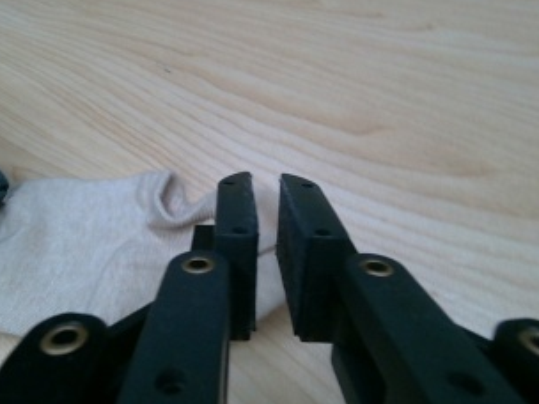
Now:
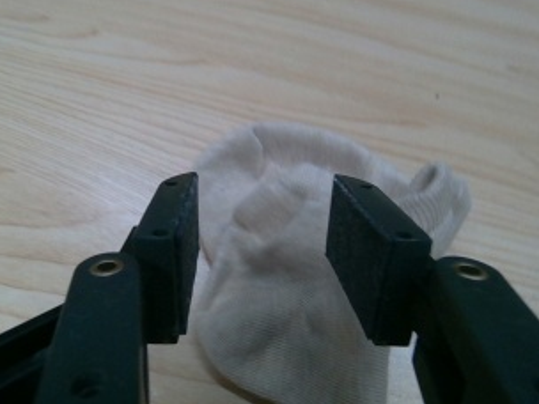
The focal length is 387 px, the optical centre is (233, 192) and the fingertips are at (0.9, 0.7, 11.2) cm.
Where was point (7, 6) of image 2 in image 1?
[345, 6]
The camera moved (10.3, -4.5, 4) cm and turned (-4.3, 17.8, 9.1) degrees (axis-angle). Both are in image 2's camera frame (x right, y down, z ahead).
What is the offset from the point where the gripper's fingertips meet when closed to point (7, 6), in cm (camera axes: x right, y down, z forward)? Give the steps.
Match in image 1: (345, 6)
Lens distortion: small
Without the rotation = (345, 6) rotated by (4.3, -17.8, -9.1) degrees = (191, -31)
Shift in x = 191 - 7 = 184 px
Pixels from centre = 191 - 233 = -42 px
Depth = (focal length * move right - pixels from centre * move ahead) / shift = (387 * 10.3 - (-42) * 4) / 184 = (3986.1 - (-168)) / 184 = 4154.1 / 184 = 22.6 cm
Right of the camera: about -13.3 cm
Down from the camera: about -11.0 cm
Offset = (right, down, depth) - fingertips = (-13.3, -11.0, 22.6) - (0.9, 0.7, 11.2) = (-14.2, -11.7, 11.4) cm
If I closed now, would that point be between the fingertips? no
